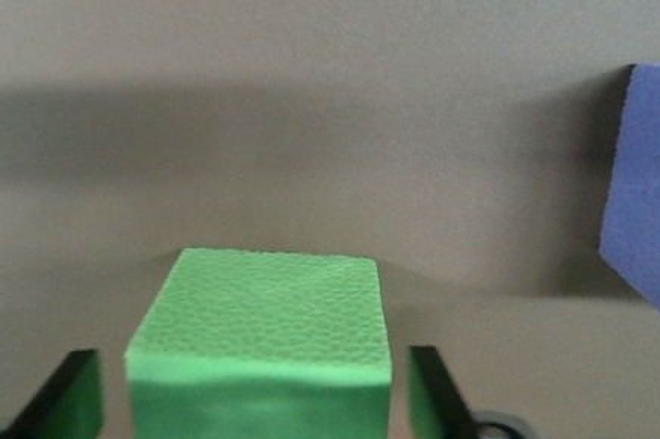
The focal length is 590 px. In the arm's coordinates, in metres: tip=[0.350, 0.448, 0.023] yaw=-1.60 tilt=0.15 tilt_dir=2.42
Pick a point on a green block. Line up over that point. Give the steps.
Green block: pixel (258, 364)
Spot straight below the gripper: (255, 361)
Gap right in the image ≈ 0.005 m
Gap up in the image ≈ 0.021 m
Image right, in the arm's axes = (cos(yaw), sin(yaw)) = (cos(-1.60), sin(-1.60)) = (-0.029, -1.000)
Image up, in the arm's axes = (-sin(yaw), cos(yaw)) = (1.000, -0.029)
Move = gap right · image right + gap up · image up = 0.005 · (-0.029, -1.000) + 0.021 · (1.000, -0.029) = (0.021, -0.006) m
New position = tip + move = (0.350, 0.448) + (0.021, -0.006) = (0.371, 0.442) m
Length of the move = √(0.021² + (-0.006)²) = 0.022 m
Lined up before the move (within 0.02 m)? 0.022 ≥ 0.02, so no
